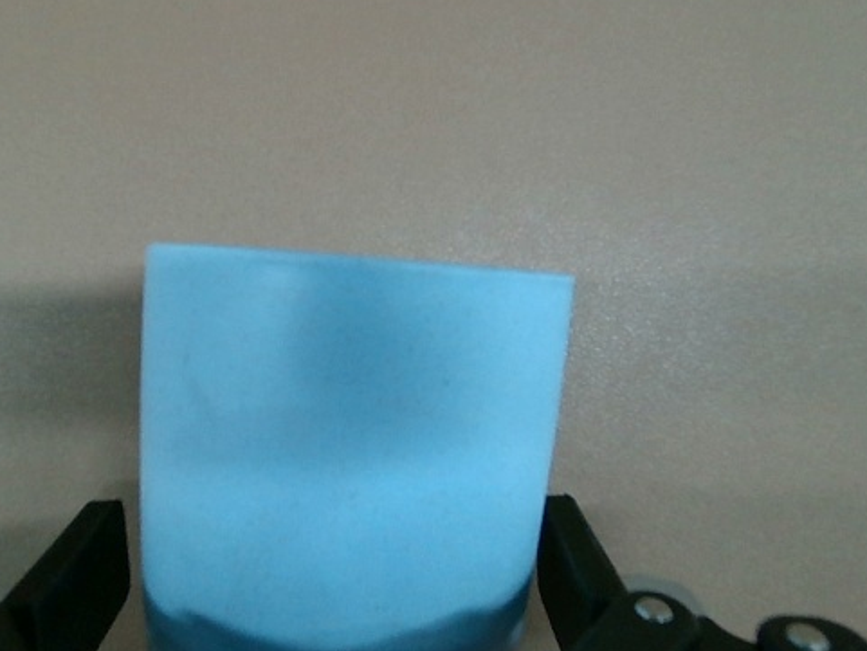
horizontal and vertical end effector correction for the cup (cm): right: 0.6; up: 4.3
